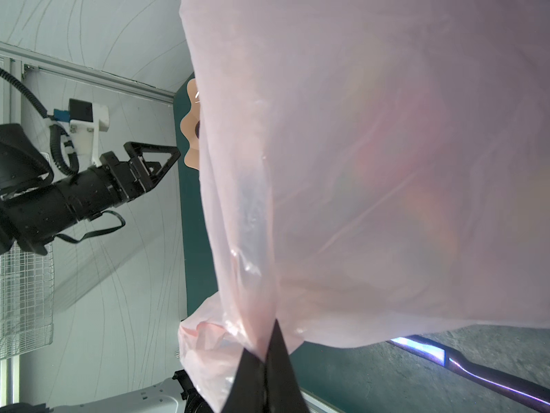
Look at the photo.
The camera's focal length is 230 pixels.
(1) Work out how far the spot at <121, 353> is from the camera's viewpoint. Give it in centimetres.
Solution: 60.3 cm.
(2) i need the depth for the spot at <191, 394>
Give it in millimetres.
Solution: The camera is 426 mm from the spot at <191, 394>.
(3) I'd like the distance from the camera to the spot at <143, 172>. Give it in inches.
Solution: Approximately 12.4 in.
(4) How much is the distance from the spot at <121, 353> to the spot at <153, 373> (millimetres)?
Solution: 111 mm
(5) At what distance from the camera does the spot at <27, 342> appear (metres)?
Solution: Depth: 0.472 m.
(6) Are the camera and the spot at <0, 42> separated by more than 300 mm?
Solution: Yes
